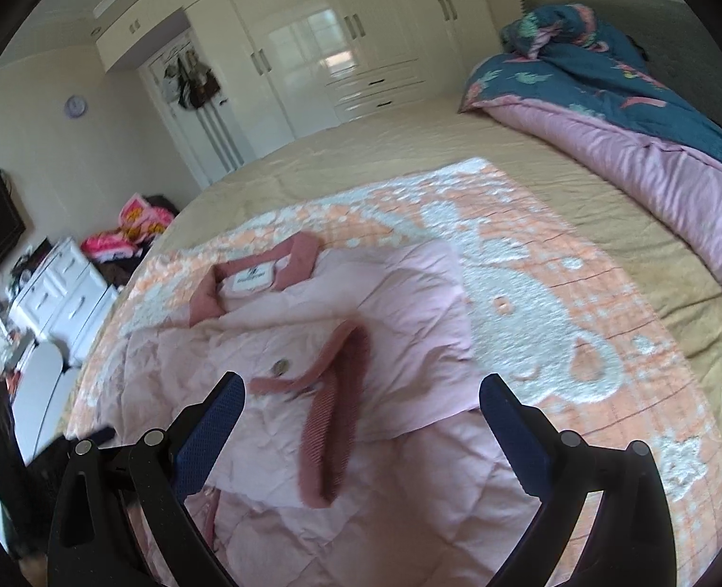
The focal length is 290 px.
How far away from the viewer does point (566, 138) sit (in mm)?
432

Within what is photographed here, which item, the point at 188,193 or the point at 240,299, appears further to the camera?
the point at 188,193

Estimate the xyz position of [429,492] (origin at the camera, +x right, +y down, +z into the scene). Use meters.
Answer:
(0.045, 0.129, 0.154)

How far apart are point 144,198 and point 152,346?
229.9cm

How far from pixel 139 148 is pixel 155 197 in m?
0.82

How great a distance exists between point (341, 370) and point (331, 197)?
1.604 ft

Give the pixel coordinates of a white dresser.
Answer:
(61, 293)

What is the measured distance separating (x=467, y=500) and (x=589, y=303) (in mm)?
226

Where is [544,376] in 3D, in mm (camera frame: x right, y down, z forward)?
(154, 70, 204)

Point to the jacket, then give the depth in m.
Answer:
(379, 307), 0.259 m

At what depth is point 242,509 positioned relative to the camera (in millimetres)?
181

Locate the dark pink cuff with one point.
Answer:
(334, 435)

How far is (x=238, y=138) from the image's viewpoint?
2.57 meters

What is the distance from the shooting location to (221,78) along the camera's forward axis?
1745 millimetres

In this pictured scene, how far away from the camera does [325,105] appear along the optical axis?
6.688ft

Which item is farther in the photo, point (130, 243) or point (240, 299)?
point (130, 243)

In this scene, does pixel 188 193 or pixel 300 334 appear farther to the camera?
pixel 188 193

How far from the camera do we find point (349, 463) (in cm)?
19.1

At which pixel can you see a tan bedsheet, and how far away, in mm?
[578, 174], 414 mm

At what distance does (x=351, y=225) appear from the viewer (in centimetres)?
47.6

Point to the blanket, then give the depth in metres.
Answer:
(531, 288), 0.276 metres

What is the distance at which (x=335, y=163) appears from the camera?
2.719ft
